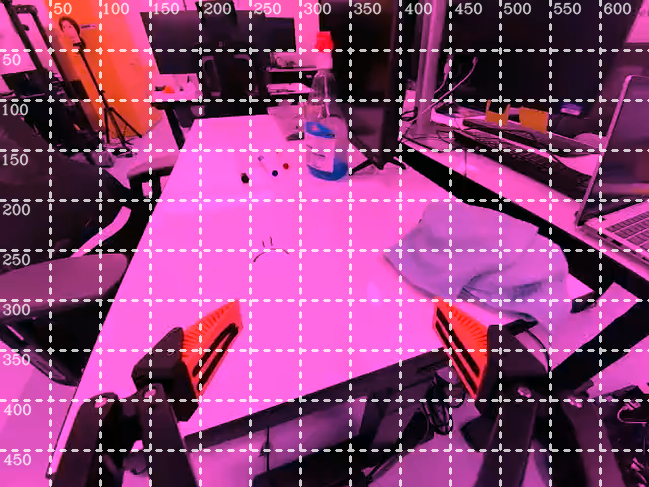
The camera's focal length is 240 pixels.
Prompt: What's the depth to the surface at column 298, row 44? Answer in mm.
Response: 4382 millimetres

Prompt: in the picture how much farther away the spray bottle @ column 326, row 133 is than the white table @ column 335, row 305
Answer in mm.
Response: 214 millimetres

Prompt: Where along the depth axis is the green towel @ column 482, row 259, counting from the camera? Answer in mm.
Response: 295 millimetres

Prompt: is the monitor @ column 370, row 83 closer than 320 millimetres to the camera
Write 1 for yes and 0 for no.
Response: 0

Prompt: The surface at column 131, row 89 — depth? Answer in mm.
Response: 3262 millimetres

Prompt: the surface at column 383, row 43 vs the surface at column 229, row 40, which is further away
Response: the surface at column 229, row 40

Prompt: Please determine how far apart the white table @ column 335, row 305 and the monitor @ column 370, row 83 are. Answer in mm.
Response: 456 millimetres

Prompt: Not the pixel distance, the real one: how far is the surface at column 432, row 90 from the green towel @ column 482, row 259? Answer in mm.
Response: 677 millimetres

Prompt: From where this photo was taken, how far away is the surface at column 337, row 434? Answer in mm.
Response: 799 millimetres

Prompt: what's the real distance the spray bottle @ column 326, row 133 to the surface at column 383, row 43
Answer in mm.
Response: 178 millimetres

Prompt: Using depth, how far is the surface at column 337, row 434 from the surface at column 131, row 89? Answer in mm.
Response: 4699 millimetres

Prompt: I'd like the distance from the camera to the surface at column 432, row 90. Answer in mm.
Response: 732 millimetres

